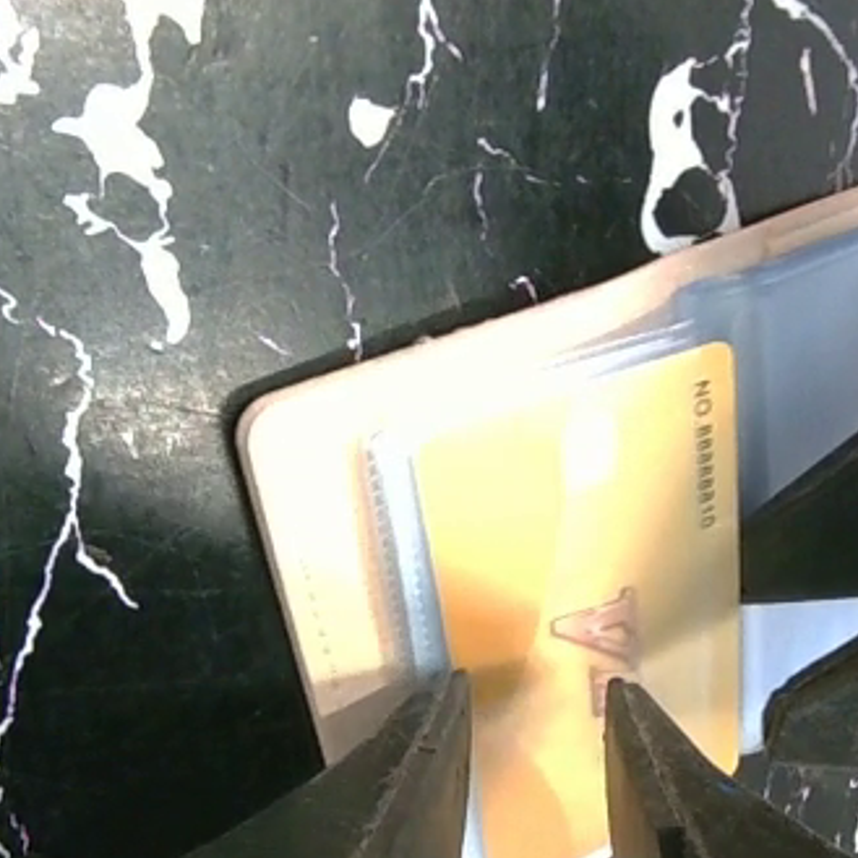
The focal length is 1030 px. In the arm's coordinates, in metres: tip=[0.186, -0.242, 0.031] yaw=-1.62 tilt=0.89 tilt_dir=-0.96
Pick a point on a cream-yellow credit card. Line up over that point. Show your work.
Cream-yellow credit card: at (580, 515)
Spot straight below the gripper: (494, 681)
Offset right in the image ≈ 0.016 m
Offset up in the image ≈ 0.024 m
Image right, in the arm's axes = (cos(yaw), sin(yaw)) = (cos(-1.62), sin(-1.62)) = (-0.049, -0.999)
Image up, in the arm's axes = (-sin(yaw), cos(yaw)) = (0.999, -0.049)
Move = offset right * image right + offset up * image up = 0.016 * (-0.049, -0.999) + 0.024 * (0.999, -0.049) = (0.023, -0.017) m
Target = tip + move = (0.186, -0.242) + (0.023, -0.017) = (0.209, -0.259) m
Length of the move = sqrt(0.023^2 + (-0.017)^2) = 0.029 m
Lined up before moving (within 0.02 m)? 0.029 >= 0.02, so no
